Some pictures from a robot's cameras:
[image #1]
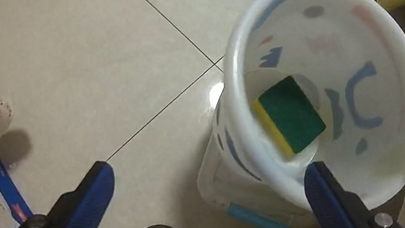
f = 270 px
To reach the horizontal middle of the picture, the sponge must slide left.
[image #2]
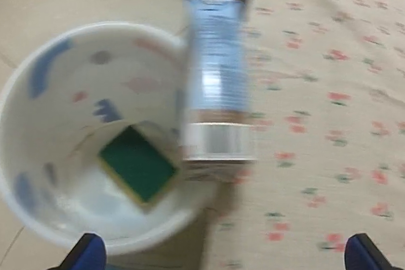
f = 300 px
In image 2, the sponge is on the left.
